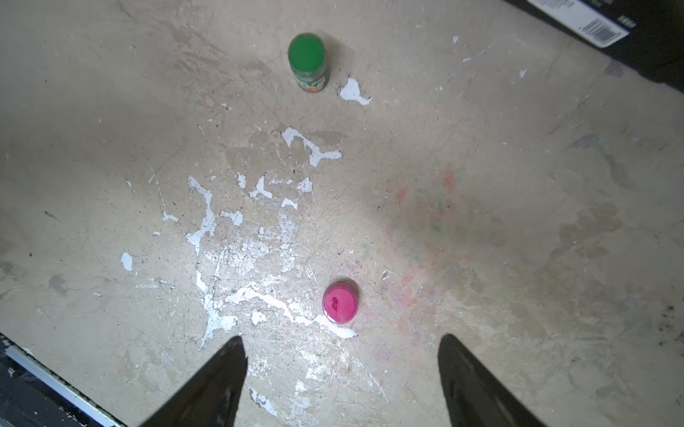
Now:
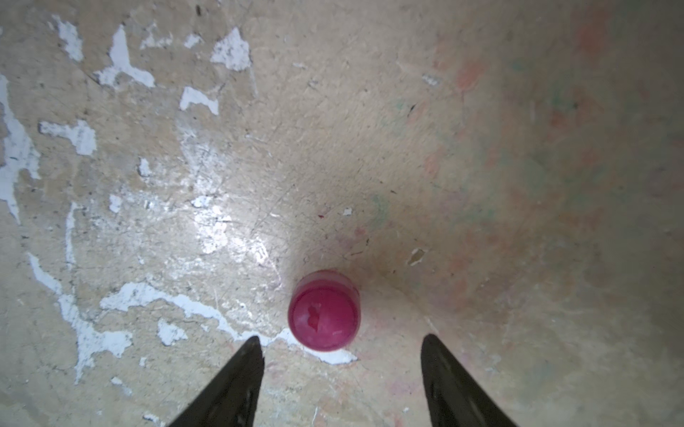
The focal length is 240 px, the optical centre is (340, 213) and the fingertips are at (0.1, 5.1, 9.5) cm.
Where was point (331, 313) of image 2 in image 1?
[344, 301]
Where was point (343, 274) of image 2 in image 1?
[349, 283]
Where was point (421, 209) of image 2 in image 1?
[385, 251]
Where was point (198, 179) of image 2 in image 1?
[284, 236]
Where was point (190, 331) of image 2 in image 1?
[268, 316]
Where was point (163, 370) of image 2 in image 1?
[249, 341]
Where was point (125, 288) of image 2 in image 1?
[239, 291]
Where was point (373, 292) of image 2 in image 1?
[364, 294]
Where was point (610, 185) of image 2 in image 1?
[472, 240]
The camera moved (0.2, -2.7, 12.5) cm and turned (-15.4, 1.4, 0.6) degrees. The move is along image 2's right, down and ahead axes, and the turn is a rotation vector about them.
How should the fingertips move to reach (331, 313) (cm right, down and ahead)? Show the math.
Same point in image 1: (344, 301)
Lens distortion: small
Without the rotation = (344, 301) rotated by (15.4, -1.4, -0.6) degrees = (339, 233)
Shift in y = 233 - 313 = -80 px
Pixels from centre = 233 - 213 = 20 px
Depth = (focal length · move down - pixels from centre · move ahead) / shift = (240 · (-2.7) - 20 · 12.5) / (-80) = (-648 - 250) / (-80) = -898 / (-80) = 11.2 cm
Right of the camera ≈ -0.4 cm
Down from the camera ≈ 4.4 cm
Offset = (right, down, depth) - fingertips = (-0.4, 4.4, 11.2) - (0.1, 5.1, 9.5) = (-0.5, -0.7, 1.7) cm
Between the fingers? no
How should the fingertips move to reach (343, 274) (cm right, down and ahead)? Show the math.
Same point in image 1: (349, 283)
Lens distortion: small
Without the rotation = (349, 283) rotated by (15.4, -1.4, -0.6) degrees = (343, 217)
Shift in y = 217 - 274 = -57 px
Pixels from centre = 217 - 213 = 4 px
Depth = (focal length · move down - pixels from centre · move ahead) / shift = (240 · (-2.7) - 4 · 12.5) / (-57) = (-648 - 50) / (-57) = -698 / (-57) = 12.2 cm
Right of the camera ≈ 0.1 cm
Down from the camera ≈ 2.9 cm
Offset = (right, down, depth) - fingertips = (0.1, 2.9, 12.2) - (0.1, 5.1, 9.5) = (0.0, -2.2, 2.7) cm
Between the fingers? no
